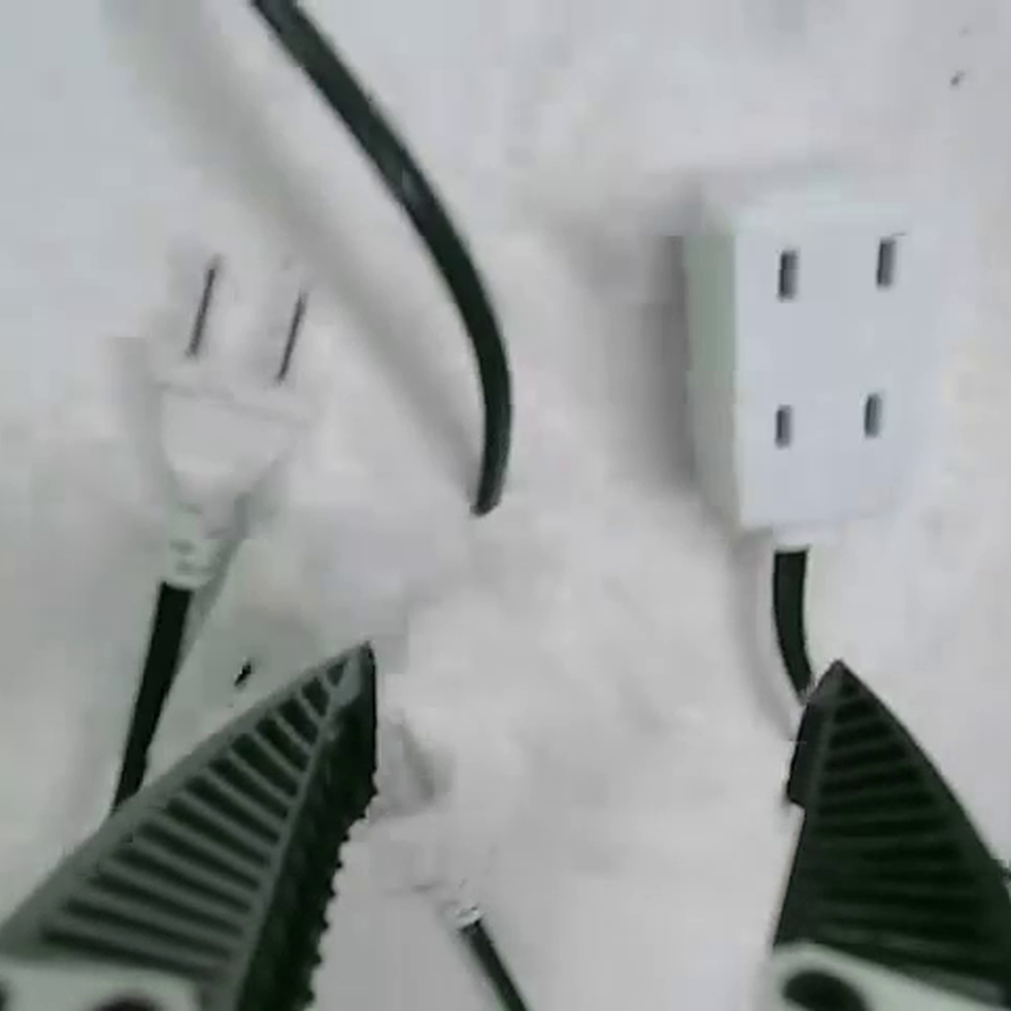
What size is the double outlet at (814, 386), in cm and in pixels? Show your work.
Real span ≈ 4.7 cm
Opposite edges: (814, 188), (814, 527)
Span in pixels = 527 - 188 = 339 px
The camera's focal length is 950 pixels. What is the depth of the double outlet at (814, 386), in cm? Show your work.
Distance = focal length · real span / span in pixels = 950 · 4.7 / 339 = 13.2 cm
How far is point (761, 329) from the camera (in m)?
0.124
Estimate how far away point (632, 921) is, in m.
0.195
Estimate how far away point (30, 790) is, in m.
0.177
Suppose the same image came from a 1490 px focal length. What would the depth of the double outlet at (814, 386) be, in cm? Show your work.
Distance = focal length · real span / span in pixels = 1490 · 4.7 / 339 = 20.7 cm
